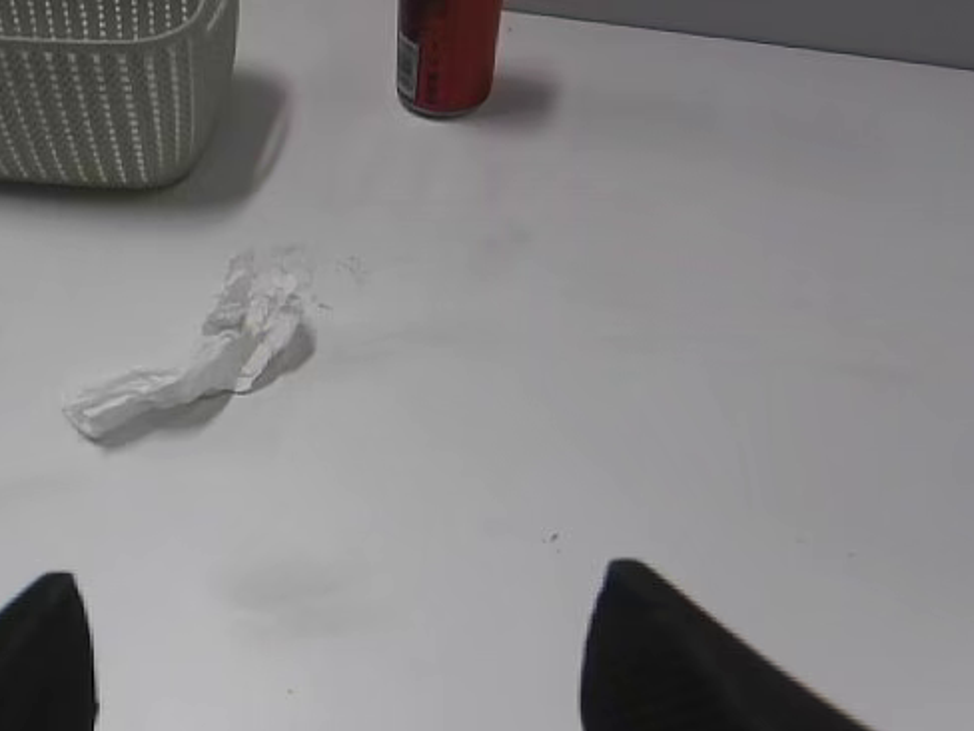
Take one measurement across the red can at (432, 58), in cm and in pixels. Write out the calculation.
Real size ~ 5.3 cm
Edges: (398, 58), (493, 58)
Apparent size = 493 - 398 = 95 px
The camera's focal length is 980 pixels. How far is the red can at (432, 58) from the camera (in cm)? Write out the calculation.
Distance from the camera = focal length * real size / apparent size = 980 * 5.3 / 95 = 54.7 cm
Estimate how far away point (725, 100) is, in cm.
57.6
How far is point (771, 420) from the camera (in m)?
0.422
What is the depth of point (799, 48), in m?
0.610
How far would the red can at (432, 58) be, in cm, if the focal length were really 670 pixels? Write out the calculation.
Distance from the camera = focal length * real size / apparent size = 670 * 5.3 / 95 = 37.4 cm
